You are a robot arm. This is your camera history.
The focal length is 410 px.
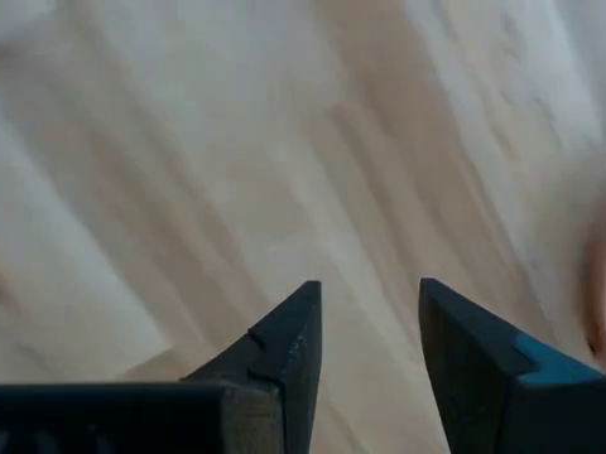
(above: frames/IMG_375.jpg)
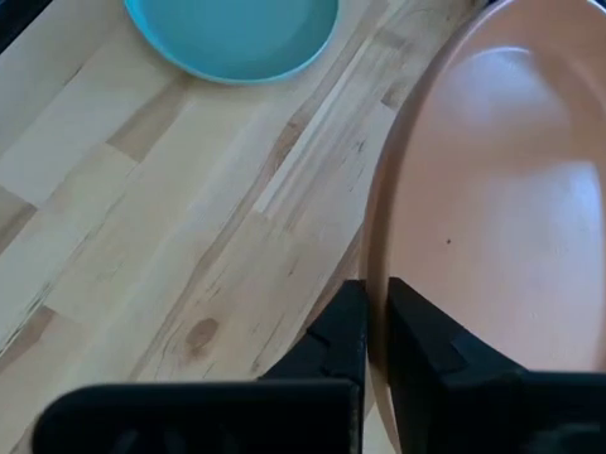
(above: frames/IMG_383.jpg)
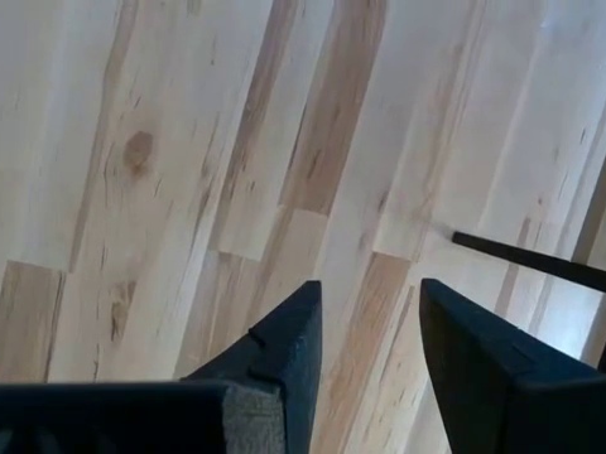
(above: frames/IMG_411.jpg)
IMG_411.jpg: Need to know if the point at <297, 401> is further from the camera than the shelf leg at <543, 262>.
no

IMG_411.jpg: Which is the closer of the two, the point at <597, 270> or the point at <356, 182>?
the point at <597, 270>

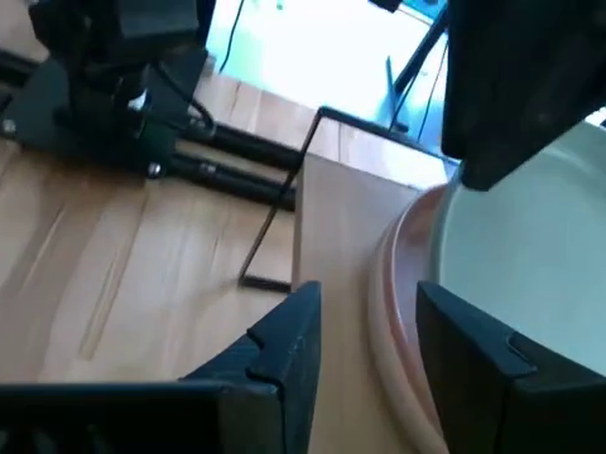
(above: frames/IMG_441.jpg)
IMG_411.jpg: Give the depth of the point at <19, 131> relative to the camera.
approximately 29.9 cm

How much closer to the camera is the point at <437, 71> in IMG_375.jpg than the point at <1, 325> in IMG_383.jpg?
13.9 cm

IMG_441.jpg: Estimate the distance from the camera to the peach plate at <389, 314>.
approximately 17.3 cm

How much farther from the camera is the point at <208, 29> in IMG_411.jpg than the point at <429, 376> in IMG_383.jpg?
24.2 cm

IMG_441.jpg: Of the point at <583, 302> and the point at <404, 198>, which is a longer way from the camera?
the point at <404, 198>

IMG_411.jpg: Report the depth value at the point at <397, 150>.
approximately 33.8 cm

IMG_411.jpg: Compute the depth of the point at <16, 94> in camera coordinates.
approximately 29.6 cm

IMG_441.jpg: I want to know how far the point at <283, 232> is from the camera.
approximately 40.6 cm

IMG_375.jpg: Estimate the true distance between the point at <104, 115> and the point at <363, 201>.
approximately 11.6 cm

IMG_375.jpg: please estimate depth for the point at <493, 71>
approximately 17.0 cm

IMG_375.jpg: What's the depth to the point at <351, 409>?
approximately 20.8 cm

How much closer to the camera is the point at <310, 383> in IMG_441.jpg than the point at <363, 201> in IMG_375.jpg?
10.5 cm

